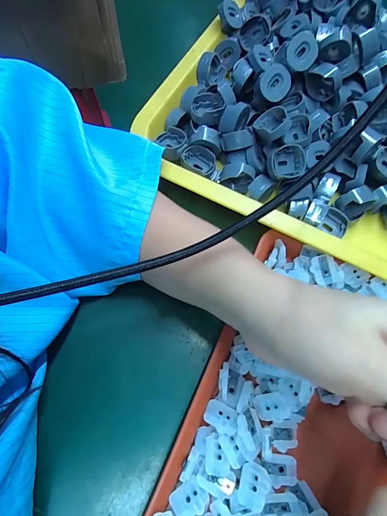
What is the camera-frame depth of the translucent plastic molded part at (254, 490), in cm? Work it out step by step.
Edges: (260, 465), (252, 512)
Physical size across the line of sight ≈ 2.7 cm
Size in the image = sqrt((260 - 252)^2 + (512 - 465)^2) = 48 px
Focal length ≈ 300 px
Distance from the camera = focal length * physical size / size in the image = 300 * 2.7 / 48 = 16.9 cm
